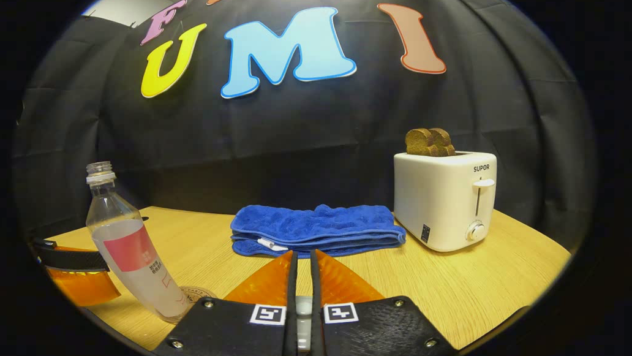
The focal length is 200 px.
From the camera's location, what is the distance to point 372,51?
14.82 inches

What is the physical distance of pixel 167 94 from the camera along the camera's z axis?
1.377 ft

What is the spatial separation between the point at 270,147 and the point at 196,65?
380 millimetres

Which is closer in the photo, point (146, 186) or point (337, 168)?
point (337, 168)

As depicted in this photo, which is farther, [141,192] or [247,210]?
[141,192]

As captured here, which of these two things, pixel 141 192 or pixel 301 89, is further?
pixel 141 192

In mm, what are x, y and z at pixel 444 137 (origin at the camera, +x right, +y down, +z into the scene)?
(217, -73, 272)

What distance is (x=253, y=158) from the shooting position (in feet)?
1.460

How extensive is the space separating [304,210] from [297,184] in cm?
7.4

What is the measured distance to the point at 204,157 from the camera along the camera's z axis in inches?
17.92

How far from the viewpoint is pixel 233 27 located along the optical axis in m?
0.385

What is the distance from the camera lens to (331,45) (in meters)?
0.376

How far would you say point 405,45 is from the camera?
369mm

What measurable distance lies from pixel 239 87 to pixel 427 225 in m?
0.509

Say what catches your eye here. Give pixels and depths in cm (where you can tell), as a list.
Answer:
- coaster [196, 293]: 16.8 cm
- bottle [132, 255]
- folded blue towel [315, 228]: 32.4 cm
- white toaster [444, 200]: 21.4 cm
- table [460, 286]

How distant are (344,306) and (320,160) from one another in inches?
15.09

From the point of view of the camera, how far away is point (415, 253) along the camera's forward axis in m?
0.252

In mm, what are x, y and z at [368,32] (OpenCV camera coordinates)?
(149, -427, 367)
